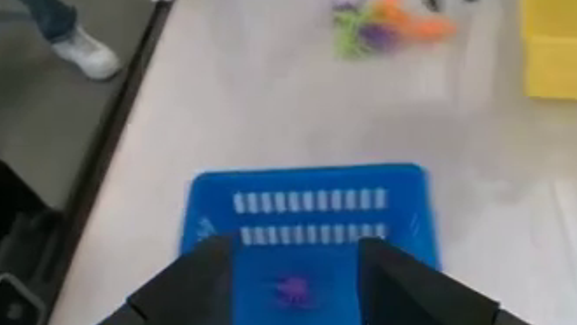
Question: How far off is pixel (490, 84) from whoever took this picture (m)? No need to be exact.
Answer: 0.38 m

Question: Which has the larger depth value, pixel (163, 84) or pixel (67, 243)?
Answer: pixel (163, 84)

Question: I want to know how far pixel (376, 285) is from the camera. Answer in m. No need to be exact.
Answer: 0.09 m

